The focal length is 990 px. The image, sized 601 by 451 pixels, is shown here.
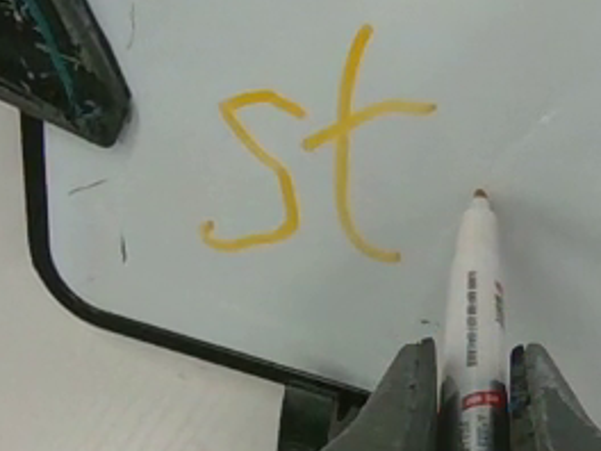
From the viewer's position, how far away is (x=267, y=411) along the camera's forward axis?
10.87 inches

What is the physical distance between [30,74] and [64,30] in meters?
0.014

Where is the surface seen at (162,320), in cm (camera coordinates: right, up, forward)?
(-3.5, -2.5, 27.0)

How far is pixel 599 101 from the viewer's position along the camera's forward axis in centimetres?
19.5

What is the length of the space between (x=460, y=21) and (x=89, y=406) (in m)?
0.152

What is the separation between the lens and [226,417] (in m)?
0.277

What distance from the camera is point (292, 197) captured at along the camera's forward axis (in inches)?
9.34

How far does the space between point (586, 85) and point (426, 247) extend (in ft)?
0.181

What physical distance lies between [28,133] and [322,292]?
0.082 meters

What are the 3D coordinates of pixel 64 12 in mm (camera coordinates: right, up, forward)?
(-50, 46, 230)

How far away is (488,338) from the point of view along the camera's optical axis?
0.148m

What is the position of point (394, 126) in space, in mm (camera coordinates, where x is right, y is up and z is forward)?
(22, 22, 218)

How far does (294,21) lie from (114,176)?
0.067 metres

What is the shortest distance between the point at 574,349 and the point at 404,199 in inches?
2.09

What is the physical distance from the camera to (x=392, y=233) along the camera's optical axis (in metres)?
0.230

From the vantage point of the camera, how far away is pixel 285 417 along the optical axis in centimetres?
25.2

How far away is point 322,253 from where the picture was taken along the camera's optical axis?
9.48 inches

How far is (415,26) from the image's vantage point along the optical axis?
0.205 metres
